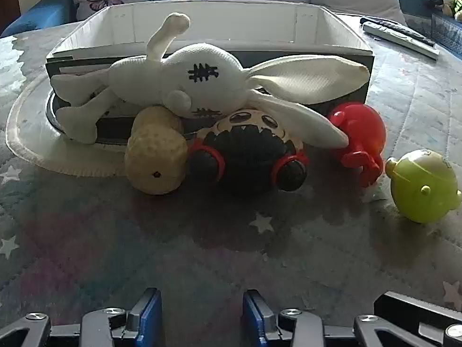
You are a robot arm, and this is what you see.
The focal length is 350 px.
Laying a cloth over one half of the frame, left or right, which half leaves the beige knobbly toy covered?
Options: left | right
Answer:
left
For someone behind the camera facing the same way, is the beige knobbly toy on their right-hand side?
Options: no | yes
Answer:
no
